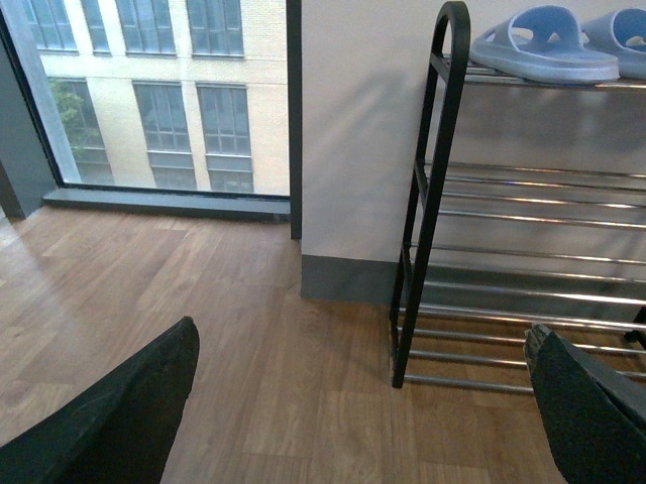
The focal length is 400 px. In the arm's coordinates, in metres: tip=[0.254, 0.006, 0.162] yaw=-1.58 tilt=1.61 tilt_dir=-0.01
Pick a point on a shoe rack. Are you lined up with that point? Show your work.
Shoe rack: pixel (429, 202)
Going straight down, the gripper lands: below the image
Gap right in the image ≈ 0.122 m
Gap up in the image ≈ 0.369 m
Image right, in the arm's axes = (cos(yaw), sin(yaw)) = (cos(-1.58), sin(-1.58)) = (-0.009, -1.000)
Image up, in the arm's axes = (-sin(yaw), cos(yaw)) = (1.000, -0.009)
Move = gap right × image right + gap up × image up = 0.122 × (-0.009, -1.000) + 0.369 × (1.000, -0.009) = (0.368, -0.125) m
Goal = tip + move = (0.254, 0.006) + (0.368, -0.125) = (0.622, -0.119) m
Length of the move = √(0.368² + (-0.125)²) = 0.389 m
Lined up (within 0.02 m)? 0.389 ≥ 0.02, so no
